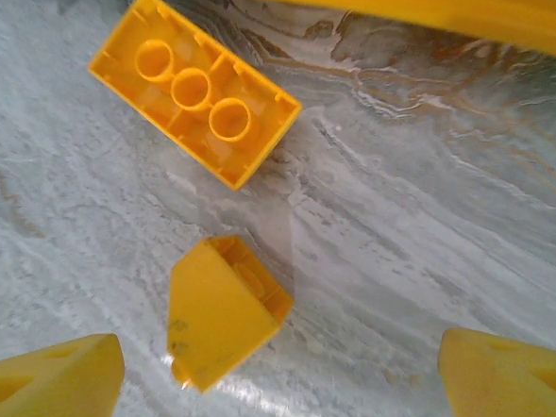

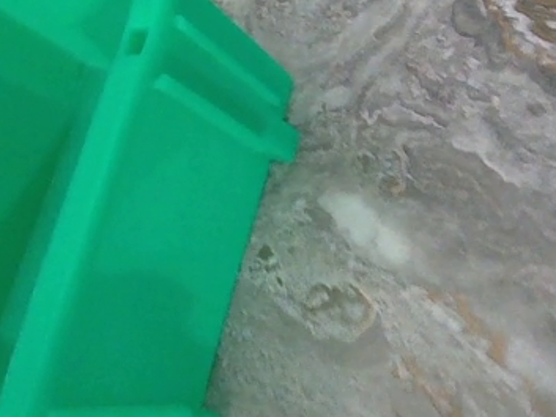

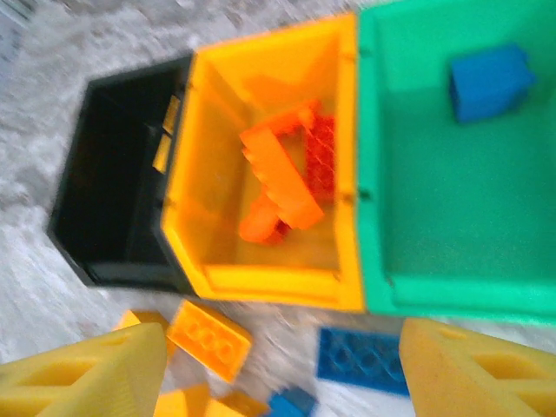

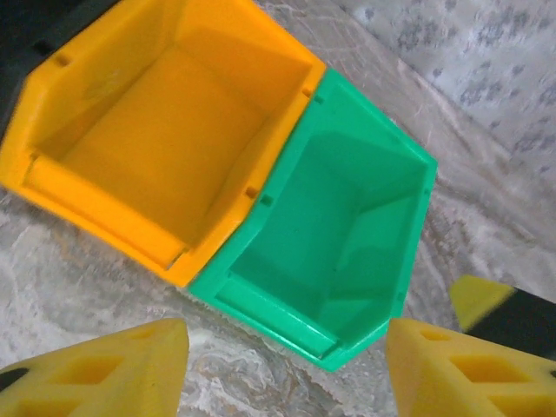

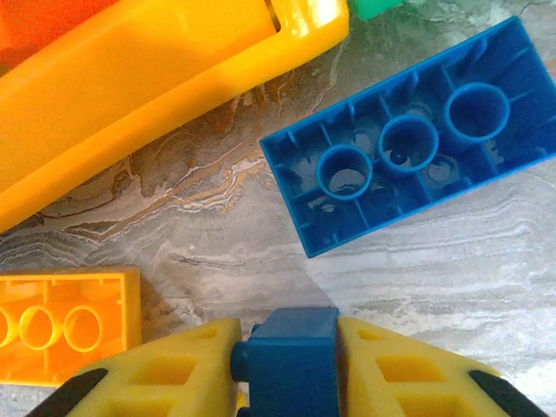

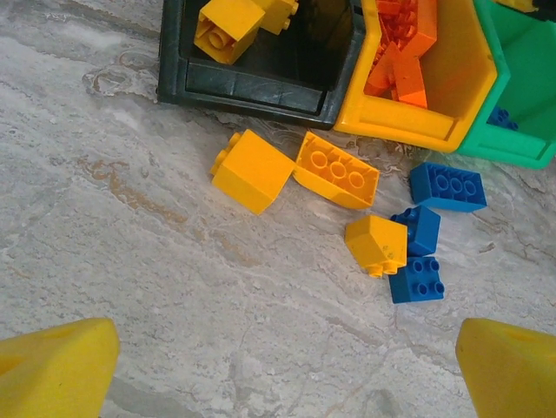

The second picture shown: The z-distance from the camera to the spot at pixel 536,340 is 155 mm.
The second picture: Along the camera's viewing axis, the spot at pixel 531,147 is 166 mm out.
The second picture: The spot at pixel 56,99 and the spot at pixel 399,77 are 132 mm apart.
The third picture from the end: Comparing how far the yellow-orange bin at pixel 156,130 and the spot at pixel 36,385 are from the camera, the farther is the yellow-orange bin at pixel 156,130.
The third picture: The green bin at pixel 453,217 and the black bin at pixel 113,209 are 285 mm apart.
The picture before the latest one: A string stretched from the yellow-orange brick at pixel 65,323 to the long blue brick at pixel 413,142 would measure 108 mm.
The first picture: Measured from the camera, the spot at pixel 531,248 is 114 mm away.
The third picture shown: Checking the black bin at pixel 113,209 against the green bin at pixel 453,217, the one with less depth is the green bin.
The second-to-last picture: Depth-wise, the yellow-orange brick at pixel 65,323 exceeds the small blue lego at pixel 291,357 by 25 mm.
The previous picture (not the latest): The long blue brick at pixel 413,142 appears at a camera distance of 87 mm.
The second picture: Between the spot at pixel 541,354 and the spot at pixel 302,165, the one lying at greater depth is the spot at pixel 302,165.
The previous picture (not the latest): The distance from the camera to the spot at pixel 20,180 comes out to 85 mm.
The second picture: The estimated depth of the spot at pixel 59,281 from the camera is 129 mm.
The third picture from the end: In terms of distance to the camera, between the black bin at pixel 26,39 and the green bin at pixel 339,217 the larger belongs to the green bin.
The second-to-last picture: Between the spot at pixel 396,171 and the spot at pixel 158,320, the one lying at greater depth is the spot at pixel 158,320.
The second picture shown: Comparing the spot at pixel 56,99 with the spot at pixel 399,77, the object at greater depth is the spot at pixel 56,99.
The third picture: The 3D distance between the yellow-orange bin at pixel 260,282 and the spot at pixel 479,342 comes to 160 mm.
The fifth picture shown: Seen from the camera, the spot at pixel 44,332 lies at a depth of 101 mm.
